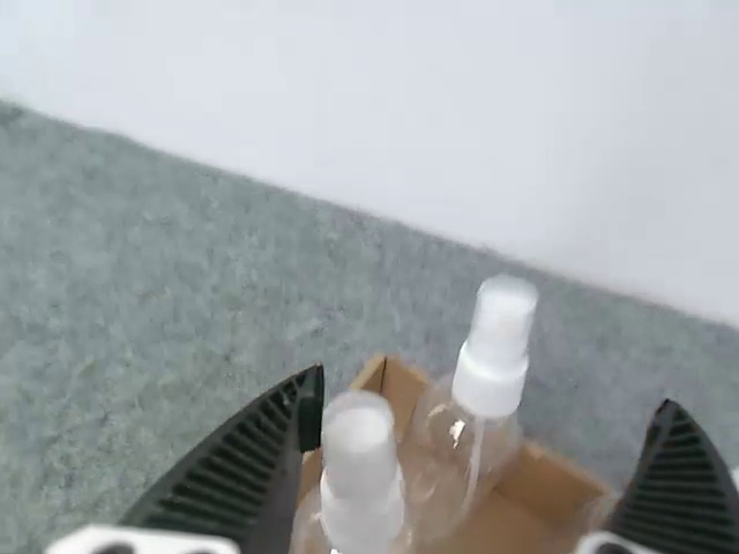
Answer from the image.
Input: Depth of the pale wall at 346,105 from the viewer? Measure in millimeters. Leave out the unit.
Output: 349
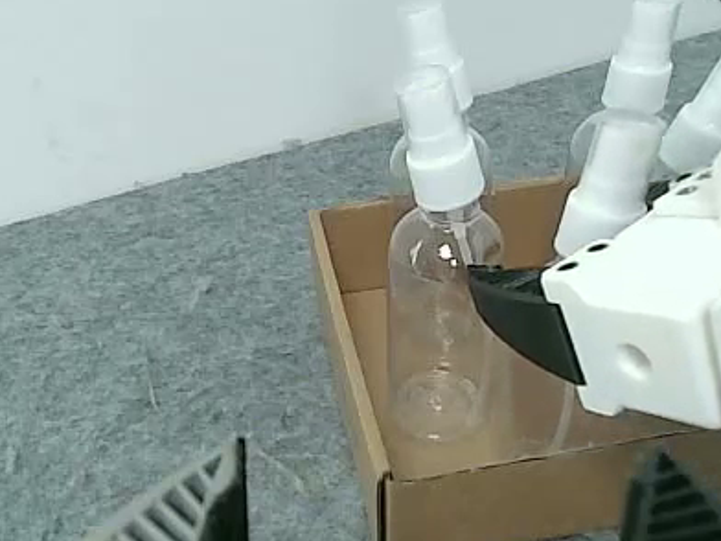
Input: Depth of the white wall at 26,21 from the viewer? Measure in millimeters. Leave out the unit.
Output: 429
